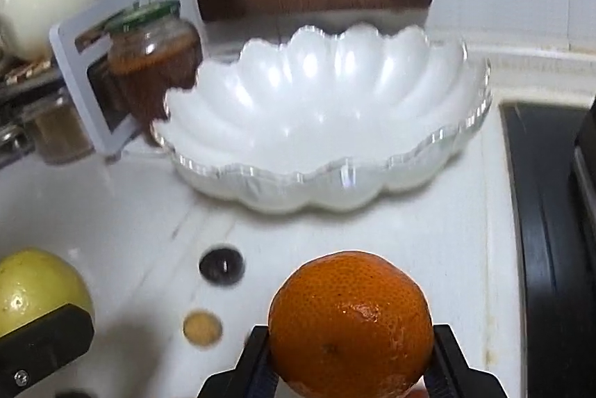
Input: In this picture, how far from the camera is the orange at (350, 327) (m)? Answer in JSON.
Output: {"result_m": 0.097}
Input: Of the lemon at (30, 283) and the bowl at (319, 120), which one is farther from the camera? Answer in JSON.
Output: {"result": "bowl"}
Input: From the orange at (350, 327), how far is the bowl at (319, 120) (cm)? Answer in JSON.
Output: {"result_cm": 33.1}
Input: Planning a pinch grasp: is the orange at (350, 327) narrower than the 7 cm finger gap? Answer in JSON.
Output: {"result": true}
